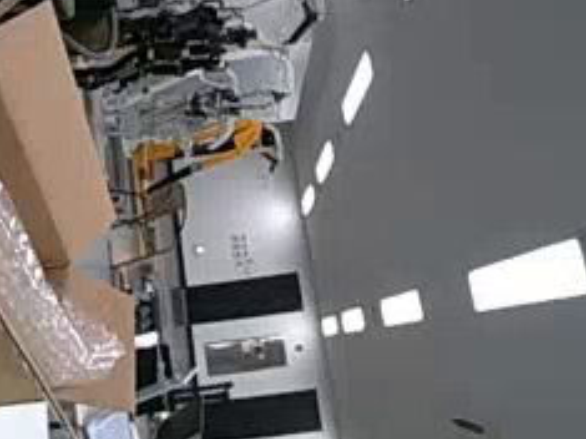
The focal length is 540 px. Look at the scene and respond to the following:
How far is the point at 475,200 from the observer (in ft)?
12.575

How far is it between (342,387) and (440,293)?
4.248 meters

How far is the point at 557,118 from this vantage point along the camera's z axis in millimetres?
2883

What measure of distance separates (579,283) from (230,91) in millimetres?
2727

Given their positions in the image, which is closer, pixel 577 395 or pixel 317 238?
pixel 577 395

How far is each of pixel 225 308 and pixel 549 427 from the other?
544.9 centimetres

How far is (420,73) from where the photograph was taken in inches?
175.27

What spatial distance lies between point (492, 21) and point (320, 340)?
623.0cm

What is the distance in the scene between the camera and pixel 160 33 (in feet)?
10.222

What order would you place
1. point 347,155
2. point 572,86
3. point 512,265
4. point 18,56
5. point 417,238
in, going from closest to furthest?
point 18,56 → point 572,86 → point 512,265 → point 417,238 → point 347,155

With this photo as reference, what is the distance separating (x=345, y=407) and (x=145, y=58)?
6682 millimetres

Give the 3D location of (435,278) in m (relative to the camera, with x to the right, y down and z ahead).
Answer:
(1.134, 0.484, 4.640)

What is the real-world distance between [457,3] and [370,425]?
211.54 inches

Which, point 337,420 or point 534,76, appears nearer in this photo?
point 534,76

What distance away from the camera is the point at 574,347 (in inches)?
116.08

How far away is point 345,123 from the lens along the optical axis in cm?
664.4

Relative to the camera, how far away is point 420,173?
4.698 meters

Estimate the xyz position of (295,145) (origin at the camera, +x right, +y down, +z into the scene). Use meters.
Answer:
(0.004, -1.195, 8.946)

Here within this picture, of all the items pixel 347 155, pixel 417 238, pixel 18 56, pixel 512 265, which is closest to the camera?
pixel 18 56

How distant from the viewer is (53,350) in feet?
1.273

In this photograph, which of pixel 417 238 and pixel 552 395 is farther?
pixel 417 238

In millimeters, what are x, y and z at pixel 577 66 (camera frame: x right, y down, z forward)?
(1269, -696, 2701)

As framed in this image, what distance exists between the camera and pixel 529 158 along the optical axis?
315.7cm
